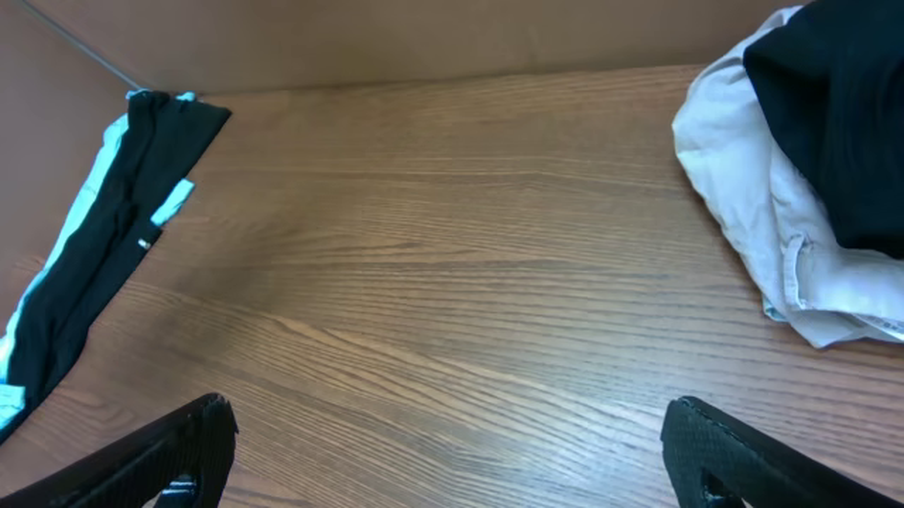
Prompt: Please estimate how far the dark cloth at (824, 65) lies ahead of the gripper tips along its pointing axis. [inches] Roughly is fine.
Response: about 9 inches

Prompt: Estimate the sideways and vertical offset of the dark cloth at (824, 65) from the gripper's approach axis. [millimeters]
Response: right by 235 millimeters and up by 59 millimeters

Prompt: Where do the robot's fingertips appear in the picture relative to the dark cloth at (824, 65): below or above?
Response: below

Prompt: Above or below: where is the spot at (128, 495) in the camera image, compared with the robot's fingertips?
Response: below

